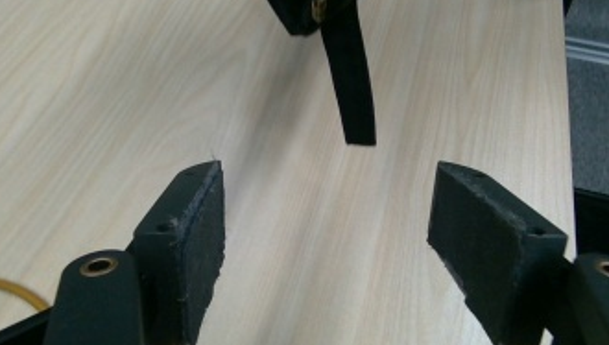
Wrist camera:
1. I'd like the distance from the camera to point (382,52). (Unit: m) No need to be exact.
About 0.31 meters
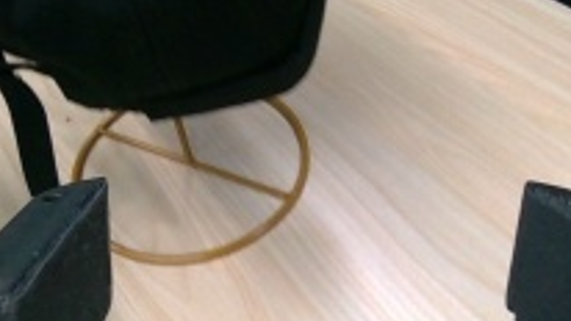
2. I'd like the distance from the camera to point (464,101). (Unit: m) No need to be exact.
About 0.42 meters
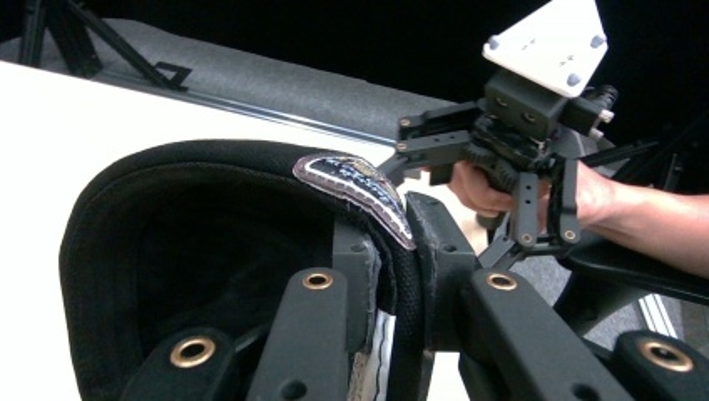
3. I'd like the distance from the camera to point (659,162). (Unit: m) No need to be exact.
About 1.04 meters
